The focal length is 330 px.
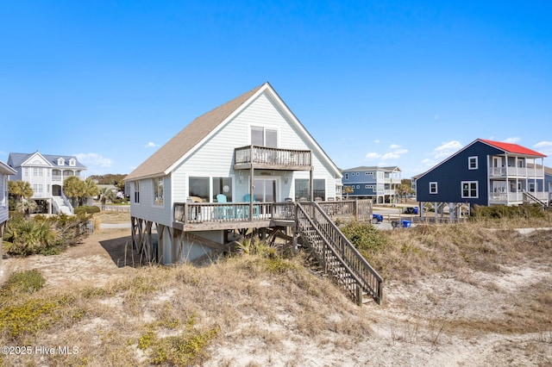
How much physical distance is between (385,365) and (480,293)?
27.3ft

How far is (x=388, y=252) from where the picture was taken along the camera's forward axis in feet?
52.5

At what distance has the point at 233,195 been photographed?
18406 millimetres

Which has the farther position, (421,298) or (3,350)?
(421,298)

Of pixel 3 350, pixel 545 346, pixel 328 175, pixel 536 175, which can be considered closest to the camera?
pixel 3 350

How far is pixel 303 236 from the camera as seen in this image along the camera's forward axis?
565 inches

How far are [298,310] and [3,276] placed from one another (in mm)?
15546

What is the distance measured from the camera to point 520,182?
43.4 m

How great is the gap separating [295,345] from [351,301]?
163 inches

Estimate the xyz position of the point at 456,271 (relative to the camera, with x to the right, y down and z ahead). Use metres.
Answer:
(8.41, 4.12, 15.41)

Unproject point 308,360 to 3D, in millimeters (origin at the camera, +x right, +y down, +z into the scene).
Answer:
(710, 3894, 7270)

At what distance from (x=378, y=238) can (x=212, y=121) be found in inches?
439

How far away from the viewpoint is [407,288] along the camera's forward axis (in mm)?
13383

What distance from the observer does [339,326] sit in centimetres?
893

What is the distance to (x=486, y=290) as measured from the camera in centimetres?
1352

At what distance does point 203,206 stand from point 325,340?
29.8ft

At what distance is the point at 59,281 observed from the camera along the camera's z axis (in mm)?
16312

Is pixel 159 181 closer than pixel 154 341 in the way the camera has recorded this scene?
No

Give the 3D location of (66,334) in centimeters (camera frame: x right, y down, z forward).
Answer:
(-464, 336, 735)

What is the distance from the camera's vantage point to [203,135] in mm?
17578

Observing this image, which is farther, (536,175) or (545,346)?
(536,175)

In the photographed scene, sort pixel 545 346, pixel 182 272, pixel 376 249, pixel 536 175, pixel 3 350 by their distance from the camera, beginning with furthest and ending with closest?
pixel 536 175, pixel 376 249, pixel 182 272, pixel 545 346, pixel 3 350

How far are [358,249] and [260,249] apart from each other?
478 centimetres
